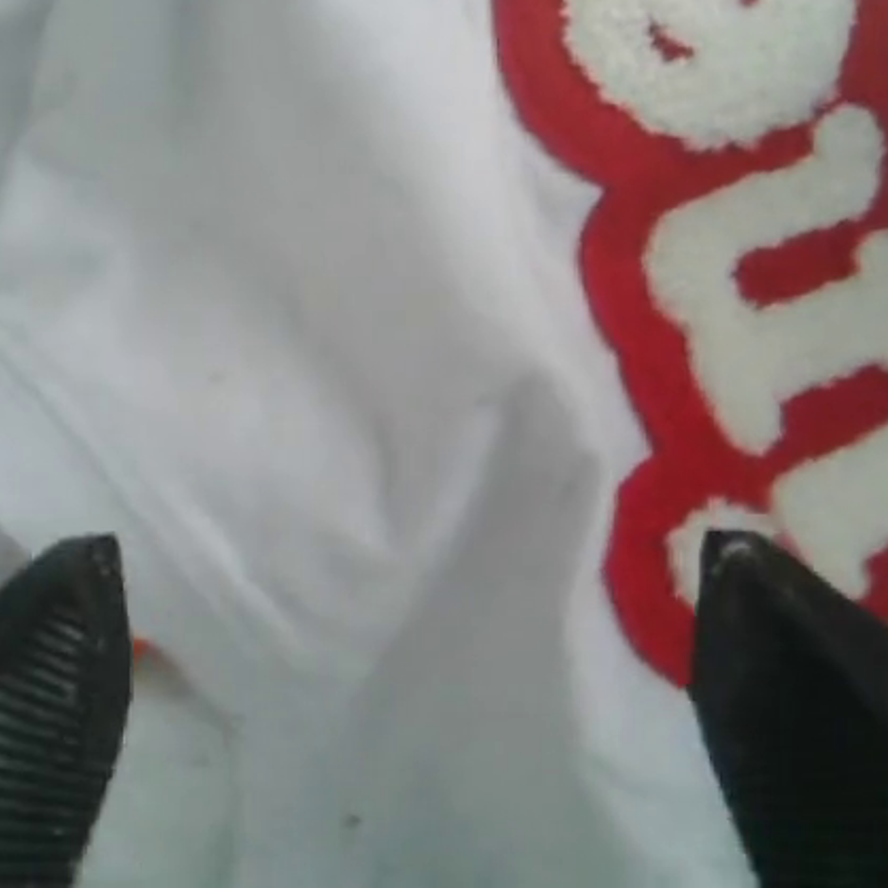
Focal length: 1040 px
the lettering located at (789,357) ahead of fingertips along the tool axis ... 6.9 cm
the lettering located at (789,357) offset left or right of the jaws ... right 6.6 cm
